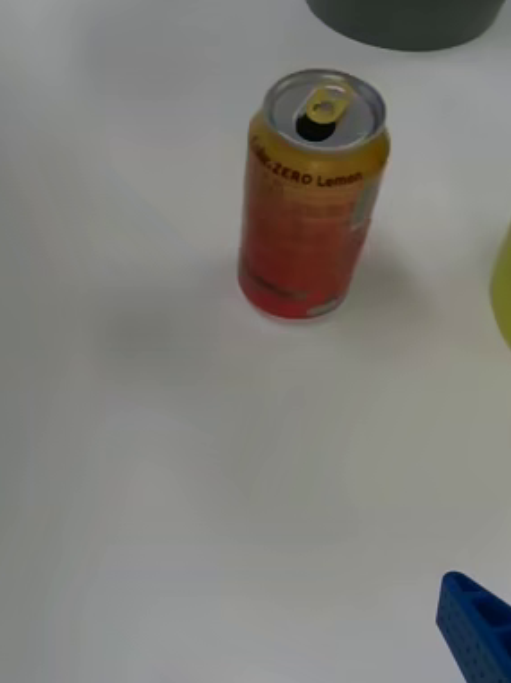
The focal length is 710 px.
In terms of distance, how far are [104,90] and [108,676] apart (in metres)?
0.400

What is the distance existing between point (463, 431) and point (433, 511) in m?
0.051

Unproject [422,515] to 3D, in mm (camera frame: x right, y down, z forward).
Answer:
(83, 87, 355)

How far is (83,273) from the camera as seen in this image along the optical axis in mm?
418

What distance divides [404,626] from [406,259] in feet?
0.730

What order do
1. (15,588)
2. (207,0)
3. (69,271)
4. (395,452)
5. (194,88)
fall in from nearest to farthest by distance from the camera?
(15,588) → (395,452) → (69,271) → (194,88) → (207,0)

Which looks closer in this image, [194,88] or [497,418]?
[497,418]

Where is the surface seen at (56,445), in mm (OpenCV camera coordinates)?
(-102, 53, 352)

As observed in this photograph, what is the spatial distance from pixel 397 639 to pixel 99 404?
7.35 inches

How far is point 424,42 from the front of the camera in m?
0.563

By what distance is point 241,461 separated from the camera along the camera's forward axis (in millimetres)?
361

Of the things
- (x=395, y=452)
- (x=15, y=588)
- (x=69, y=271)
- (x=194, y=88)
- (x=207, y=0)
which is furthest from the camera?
(x=207, y=0)

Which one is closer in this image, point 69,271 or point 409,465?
point 409,465

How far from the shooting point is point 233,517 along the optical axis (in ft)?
1.126

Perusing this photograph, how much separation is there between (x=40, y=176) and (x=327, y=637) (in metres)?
0.332

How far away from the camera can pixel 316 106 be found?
0.328 m

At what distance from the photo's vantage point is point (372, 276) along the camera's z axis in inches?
17.31

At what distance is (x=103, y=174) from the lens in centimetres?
46.7

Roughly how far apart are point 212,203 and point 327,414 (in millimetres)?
166

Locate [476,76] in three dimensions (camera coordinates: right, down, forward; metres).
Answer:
(0.163, -0.196, 0.556)

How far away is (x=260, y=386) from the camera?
38.8 centimetres

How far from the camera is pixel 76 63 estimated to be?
531 millimetres
